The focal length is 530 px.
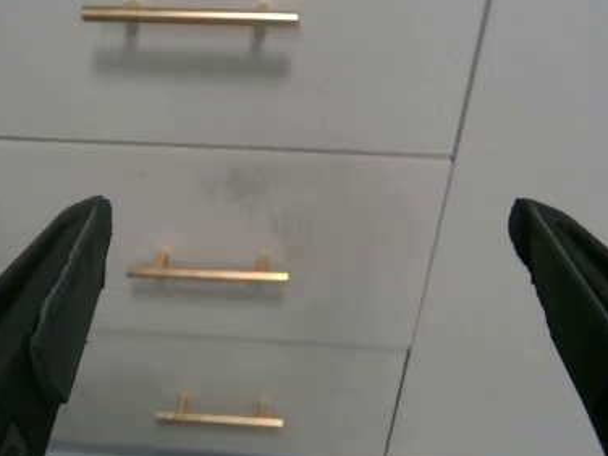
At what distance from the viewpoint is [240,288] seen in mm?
503

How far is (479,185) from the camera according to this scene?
434mm

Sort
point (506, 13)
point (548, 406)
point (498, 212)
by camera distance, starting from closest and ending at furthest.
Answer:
point (506, 13)
point (498, 212)
point (548, 406)

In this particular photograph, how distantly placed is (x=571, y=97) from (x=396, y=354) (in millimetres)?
298

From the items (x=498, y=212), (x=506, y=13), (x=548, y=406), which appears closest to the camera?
(x=506, y=13)

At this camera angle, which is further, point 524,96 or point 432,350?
point 432,350

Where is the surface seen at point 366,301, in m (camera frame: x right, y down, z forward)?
(0.059, 0.071, 0.511)

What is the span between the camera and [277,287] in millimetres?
501

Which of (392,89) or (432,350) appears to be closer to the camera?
(392,89)

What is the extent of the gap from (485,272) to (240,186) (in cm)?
23.7

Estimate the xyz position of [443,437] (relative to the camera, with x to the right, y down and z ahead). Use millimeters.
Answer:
(168, 253, 643)

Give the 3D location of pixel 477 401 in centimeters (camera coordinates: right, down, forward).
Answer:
(19.5, 19.6, 60.1)

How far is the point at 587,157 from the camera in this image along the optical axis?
419mm

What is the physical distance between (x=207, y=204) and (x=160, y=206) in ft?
0.136

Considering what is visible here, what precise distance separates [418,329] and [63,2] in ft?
1.377

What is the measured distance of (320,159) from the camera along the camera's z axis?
420mm

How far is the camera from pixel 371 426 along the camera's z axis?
0.631 meters

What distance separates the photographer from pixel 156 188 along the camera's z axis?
43.8cm

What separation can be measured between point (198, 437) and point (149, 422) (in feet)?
0.209

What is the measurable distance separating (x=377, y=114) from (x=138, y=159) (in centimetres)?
19.3

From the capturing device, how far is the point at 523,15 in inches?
13.96

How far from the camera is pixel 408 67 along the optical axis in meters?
0.375

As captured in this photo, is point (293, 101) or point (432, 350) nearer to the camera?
point (293, 101)
